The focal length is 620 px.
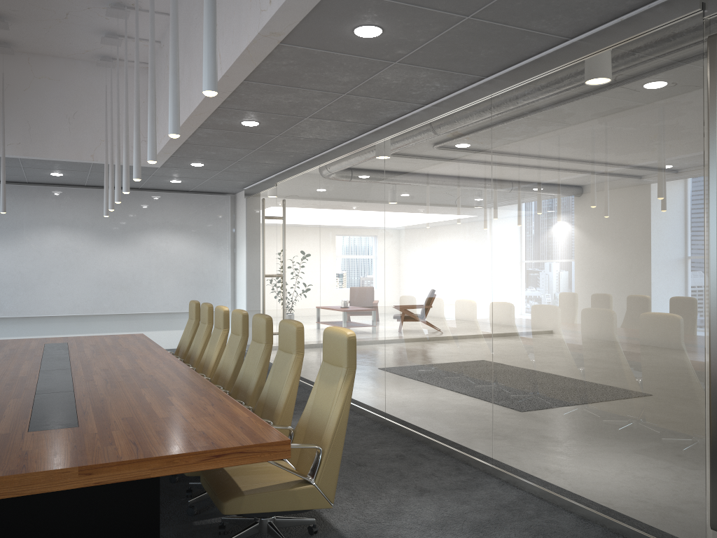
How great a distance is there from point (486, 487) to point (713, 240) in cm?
278

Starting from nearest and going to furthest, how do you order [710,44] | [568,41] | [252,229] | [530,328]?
1. [710,44]
2. [568,41]
3. [530,328]
4. [252,229]

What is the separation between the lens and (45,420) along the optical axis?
3.78m

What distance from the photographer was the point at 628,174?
4.17 metres

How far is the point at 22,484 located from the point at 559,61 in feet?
14.4

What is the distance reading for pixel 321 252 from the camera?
9.02 metres

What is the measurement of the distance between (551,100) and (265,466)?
11.4 feet

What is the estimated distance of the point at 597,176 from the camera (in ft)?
14.5

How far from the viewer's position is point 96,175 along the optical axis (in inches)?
429

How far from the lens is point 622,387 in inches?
166

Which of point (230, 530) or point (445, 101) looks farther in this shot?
point (445, 101)

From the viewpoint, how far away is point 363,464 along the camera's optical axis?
5781 millimetres

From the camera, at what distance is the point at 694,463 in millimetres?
3737

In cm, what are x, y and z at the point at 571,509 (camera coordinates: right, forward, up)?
(158, 462, -179)

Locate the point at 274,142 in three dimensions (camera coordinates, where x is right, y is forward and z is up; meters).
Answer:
(-1.11, 8.17, 1.66)

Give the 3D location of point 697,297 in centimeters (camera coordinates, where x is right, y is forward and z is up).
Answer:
(203, 372, -17)

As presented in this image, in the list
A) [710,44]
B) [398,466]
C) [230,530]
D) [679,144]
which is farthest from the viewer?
[398,466]

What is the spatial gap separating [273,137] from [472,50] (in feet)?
12.0

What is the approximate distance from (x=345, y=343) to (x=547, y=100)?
2.49m

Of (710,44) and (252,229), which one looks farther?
(252,229)

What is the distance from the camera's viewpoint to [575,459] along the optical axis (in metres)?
4.59

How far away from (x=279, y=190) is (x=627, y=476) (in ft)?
25.5
